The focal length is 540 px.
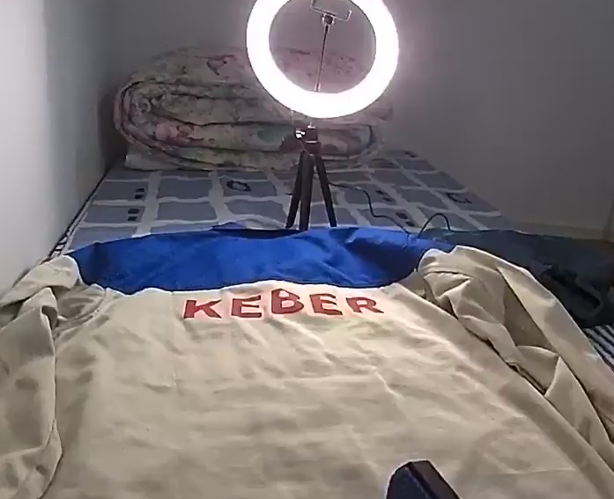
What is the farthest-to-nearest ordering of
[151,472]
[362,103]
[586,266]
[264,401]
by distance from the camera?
[362,103], [586,266], [264,401], [151,472]

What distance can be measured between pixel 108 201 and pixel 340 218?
1.659ft

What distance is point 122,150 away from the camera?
154.2 cm

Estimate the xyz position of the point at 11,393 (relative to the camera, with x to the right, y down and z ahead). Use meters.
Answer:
(-0.288, 0.142, 0.466)

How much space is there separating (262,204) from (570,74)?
65.82 inches

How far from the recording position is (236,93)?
4.531 feet

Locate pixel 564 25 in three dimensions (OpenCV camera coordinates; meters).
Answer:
(1.131, -0.928, 1.967)

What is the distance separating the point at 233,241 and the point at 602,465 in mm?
629

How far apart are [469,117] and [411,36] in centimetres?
38.6

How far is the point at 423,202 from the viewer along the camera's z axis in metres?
1.332

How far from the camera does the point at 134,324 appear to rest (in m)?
0.636

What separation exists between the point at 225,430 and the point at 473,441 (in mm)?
246

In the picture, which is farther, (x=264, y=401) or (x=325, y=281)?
(x=325, y=281)

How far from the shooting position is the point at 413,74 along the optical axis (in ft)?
6.256

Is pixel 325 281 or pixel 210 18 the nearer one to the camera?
pixel 325 281

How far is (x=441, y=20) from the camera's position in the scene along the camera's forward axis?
1.853m

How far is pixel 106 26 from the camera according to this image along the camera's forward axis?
1.324 m

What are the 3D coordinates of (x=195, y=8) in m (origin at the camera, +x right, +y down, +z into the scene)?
(-0.315, -0.785, 1.617)

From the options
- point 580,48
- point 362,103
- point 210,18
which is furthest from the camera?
point 580,48

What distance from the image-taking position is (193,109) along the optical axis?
136.8 cm

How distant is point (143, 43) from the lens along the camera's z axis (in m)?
1.609

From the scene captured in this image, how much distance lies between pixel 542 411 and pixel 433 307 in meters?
0.226

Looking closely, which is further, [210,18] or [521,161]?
[521,161]
